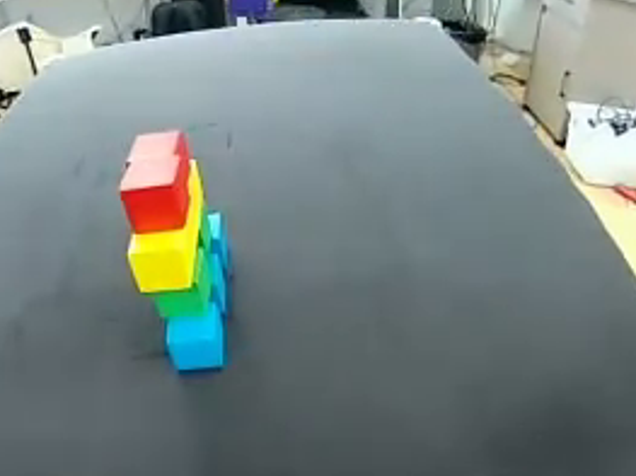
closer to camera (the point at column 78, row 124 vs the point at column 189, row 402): the point at column 189, row 402
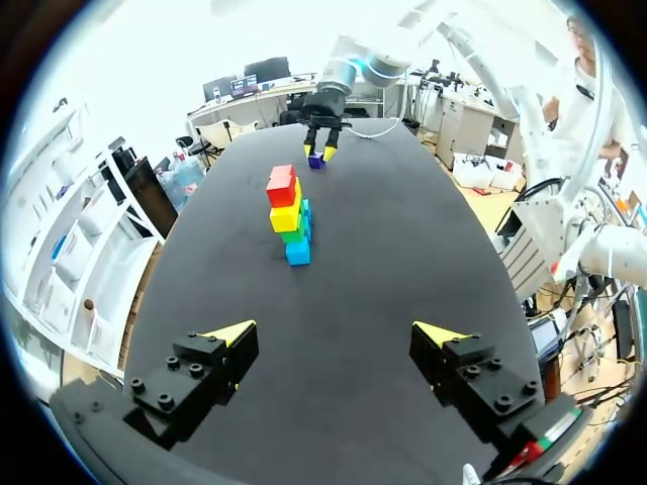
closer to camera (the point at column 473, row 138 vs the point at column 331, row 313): the point at column 331, row 313
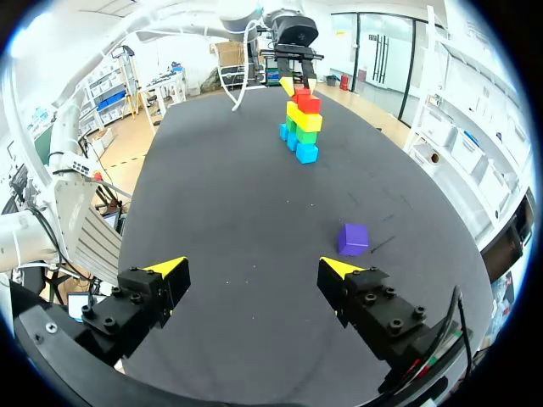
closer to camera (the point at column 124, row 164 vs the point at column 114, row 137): the point at column 124, row 164
